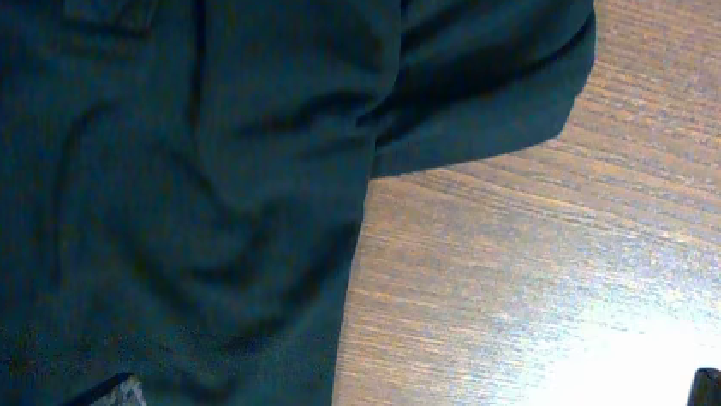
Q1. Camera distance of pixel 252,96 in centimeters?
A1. 19 centimeters

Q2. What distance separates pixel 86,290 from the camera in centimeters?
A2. 21 centimeters

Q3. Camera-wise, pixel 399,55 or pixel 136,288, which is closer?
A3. pixel 399,55

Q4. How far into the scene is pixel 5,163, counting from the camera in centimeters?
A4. 20 centimeters

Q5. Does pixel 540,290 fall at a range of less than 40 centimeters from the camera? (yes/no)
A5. yes

